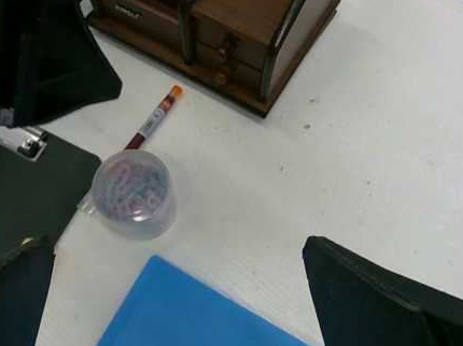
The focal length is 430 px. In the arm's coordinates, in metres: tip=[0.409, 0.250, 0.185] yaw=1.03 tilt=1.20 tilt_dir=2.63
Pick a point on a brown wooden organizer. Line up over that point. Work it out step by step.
Brown wooden organizer: at (226, 1)
Where the gripper would land: (195, 300)
Offset right in the picture ≈ 0.030 m
Offset up in the picture ≈ 0.208 m
Picture right, in the arm's axes = (cos(yaw), sin(yaw)) = (cos(1.03), sin(1.03)) = (0.515, 0.857)
Picture up, in the arm's axes = (-sin(yaw), cos(yaw)) = (-0.857, 0.515)
Move = offset right · picture right + offset up · picture up = 0.030 · (0.515, 0.857) + 0.208 · (-0.857, 0.515) = (-0.163, 0.133) m
Target = tip + move = (0.409, 0.250) + (-0.163, 0.133) = (0.246, 0.383) m
Distance to move = √((-0.163)² + 0.133²) = 0.210 m
Lined up already (within 0.02 m)? 0.210 ≥ 0.02, so no
